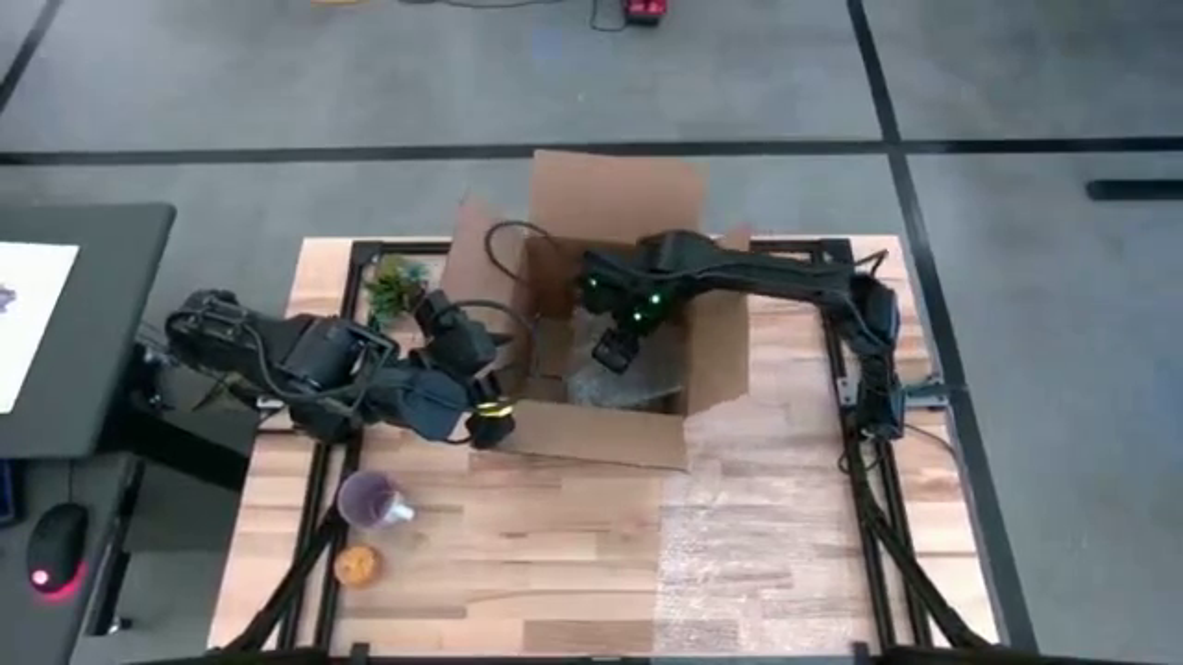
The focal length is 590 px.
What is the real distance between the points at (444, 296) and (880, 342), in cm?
51.4
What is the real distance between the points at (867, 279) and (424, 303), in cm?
53.3
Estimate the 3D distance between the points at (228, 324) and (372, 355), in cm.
16.8
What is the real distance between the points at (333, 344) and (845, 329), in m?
0.56
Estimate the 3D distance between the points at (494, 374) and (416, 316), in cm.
11.7
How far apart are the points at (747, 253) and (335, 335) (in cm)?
46.3
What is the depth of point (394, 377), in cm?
51.2
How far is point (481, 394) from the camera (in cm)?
64.7
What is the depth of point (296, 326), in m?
0.56
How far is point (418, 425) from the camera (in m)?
0.52
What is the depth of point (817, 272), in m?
0.68
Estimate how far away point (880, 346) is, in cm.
70.5
